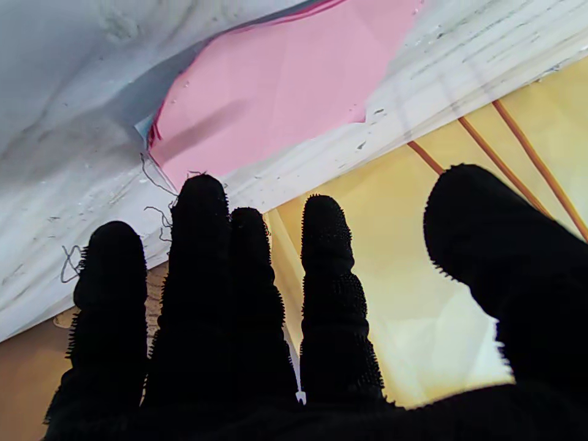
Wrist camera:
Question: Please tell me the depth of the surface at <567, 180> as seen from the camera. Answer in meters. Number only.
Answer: 0.516

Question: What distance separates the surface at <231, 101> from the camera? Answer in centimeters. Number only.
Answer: 16.8

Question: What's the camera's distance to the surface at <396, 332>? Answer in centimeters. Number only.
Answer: 45.3

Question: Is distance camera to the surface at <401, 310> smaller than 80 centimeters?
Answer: Yes.

